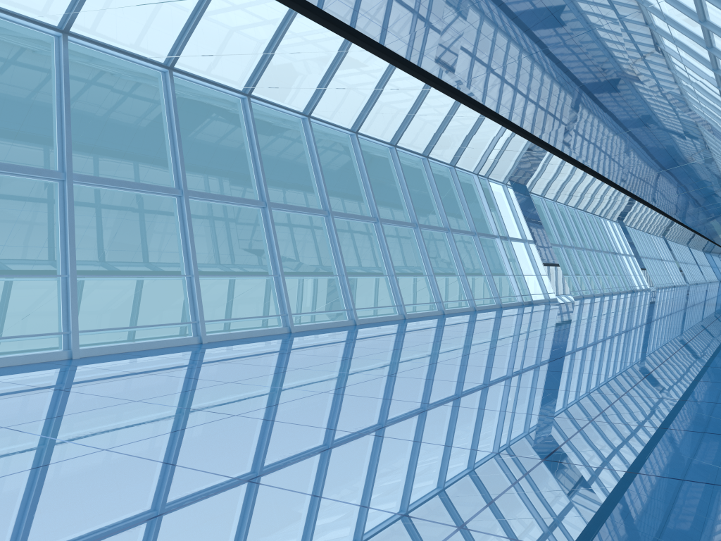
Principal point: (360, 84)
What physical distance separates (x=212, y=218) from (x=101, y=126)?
51.8 feet

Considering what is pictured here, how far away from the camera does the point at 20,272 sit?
5345cm

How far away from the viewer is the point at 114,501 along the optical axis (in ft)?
7.82

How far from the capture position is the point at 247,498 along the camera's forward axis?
2394mm

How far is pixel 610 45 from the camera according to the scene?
856cm

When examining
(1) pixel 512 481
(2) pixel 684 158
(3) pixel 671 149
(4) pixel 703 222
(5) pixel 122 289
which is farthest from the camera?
(5) pixel 122 289

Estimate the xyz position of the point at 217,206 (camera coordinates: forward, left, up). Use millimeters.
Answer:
(49640, 11873, -10104)

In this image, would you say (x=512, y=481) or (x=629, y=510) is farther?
(x=512, y=481)

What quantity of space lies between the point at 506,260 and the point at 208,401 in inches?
693

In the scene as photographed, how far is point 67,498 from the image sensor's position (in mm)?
2422

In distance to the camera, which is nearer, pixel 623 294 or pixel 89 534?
pixel 89 534

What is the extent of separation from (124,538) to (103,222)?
2252 inches

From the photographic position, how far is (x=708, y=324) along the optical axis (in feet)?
35.1

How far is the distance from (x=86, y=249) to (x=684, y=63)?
180ft

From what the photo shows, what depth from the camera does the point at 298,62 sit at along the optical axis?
866 centimetres

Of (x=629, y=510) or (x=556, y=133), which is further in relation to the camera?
(x=556, y=133)

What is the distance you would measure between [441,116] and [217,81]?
4.27m

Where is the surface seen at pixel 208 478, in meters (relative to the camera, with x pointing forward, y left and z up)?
(2.64, 0.67, -1.75)

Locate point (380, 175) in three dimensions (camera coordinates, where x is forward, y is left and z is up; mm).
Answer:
(42298, -1424, -6461)

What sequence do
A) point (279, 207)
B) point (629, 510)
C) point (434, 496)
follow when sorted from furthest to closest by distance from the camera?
point (279, 207) > point (434, 496) > point (629, 510)

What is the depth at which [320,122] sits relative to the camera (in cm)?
1422

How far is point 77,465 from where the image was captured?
2854 millimetres

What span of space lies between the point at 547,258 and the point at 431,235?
17519mm
